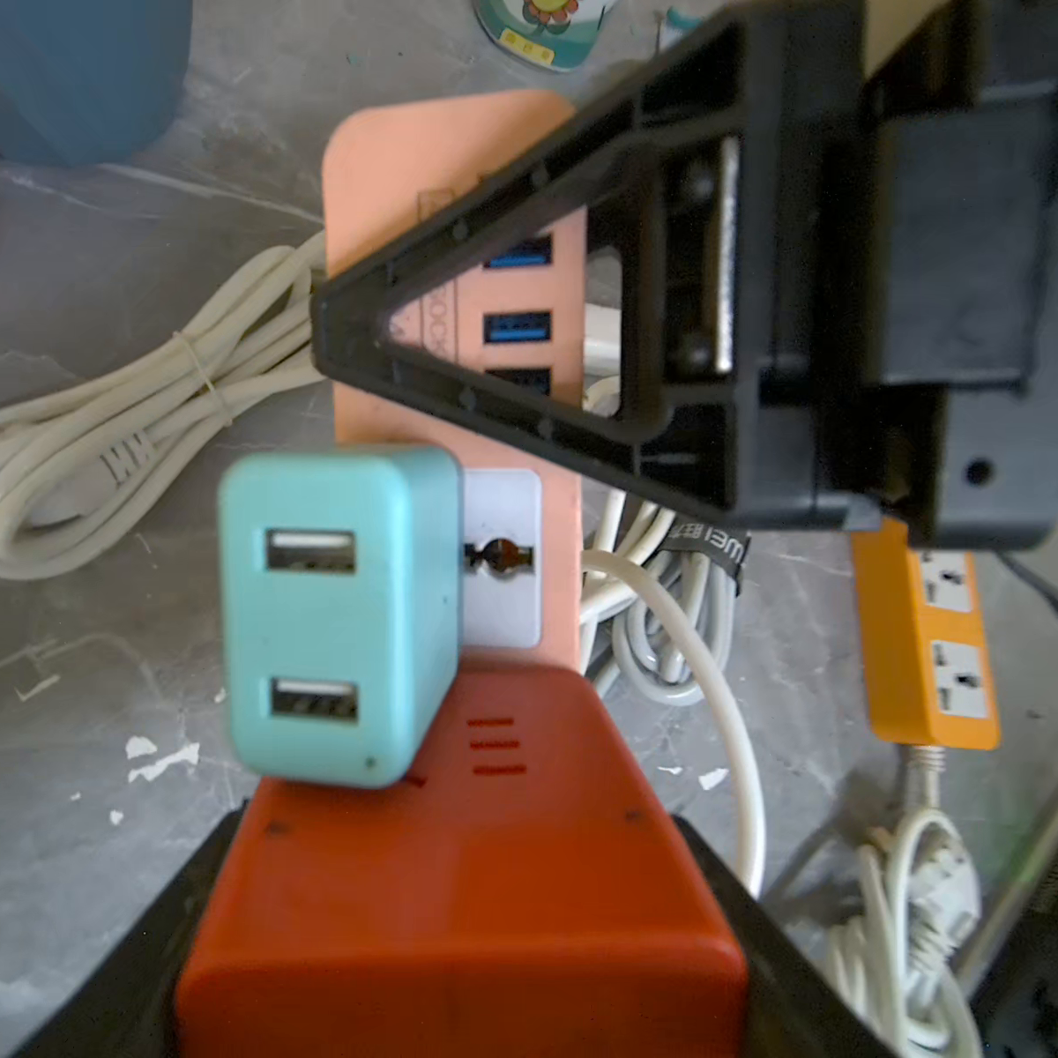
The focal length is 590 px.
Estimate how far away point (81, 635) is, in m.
0.212
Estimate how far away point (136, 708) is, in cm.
21.1
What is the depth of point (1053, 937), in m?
0.294
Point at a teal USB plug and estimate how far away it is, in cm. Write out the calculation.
Position in the image: (339, 526)
Opposite edges: (338, 450), (346, 785)
Apparent span = sqrt((346 - 338)^2 + (785 - 450)^2) = 335 px
Actual span: about 3.9 cm
Distance = focal length * actual span / apparent span = 590 * 3.9 / 335 = 6.9 cm
